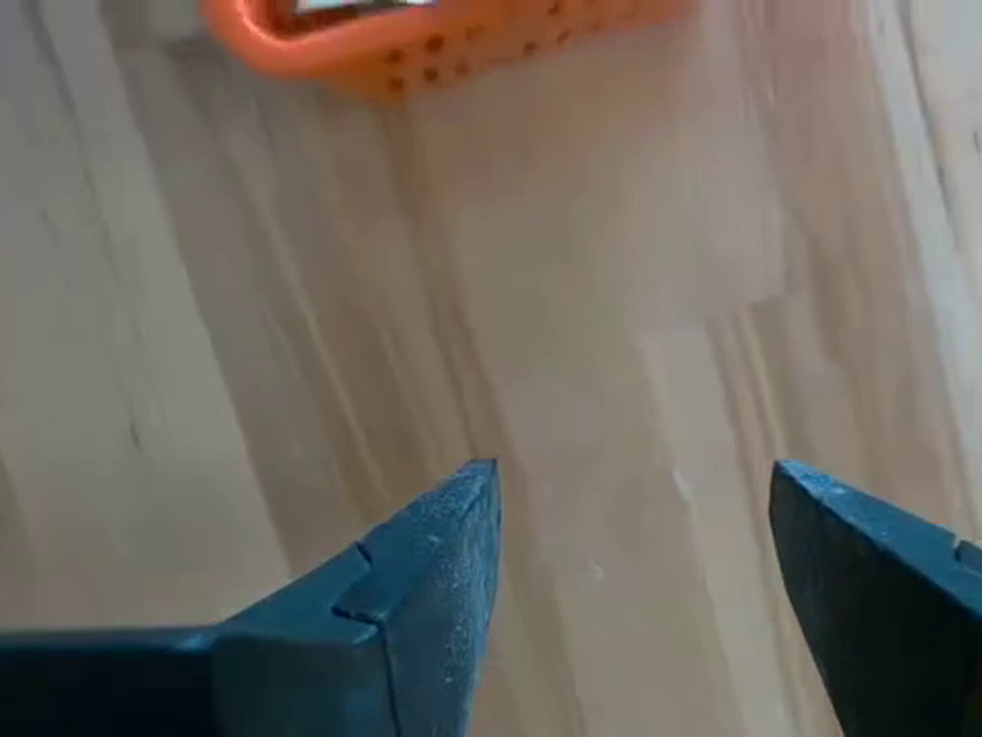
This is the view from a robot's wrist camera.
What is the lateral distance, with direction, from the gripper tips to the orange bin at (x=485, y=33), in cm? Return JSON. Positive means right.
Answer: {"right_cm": -2.7}
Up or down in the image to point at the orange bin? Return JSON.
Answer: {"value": "up"}
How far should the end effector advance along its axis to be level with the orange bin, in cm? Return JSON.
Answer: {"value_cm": 3.2}
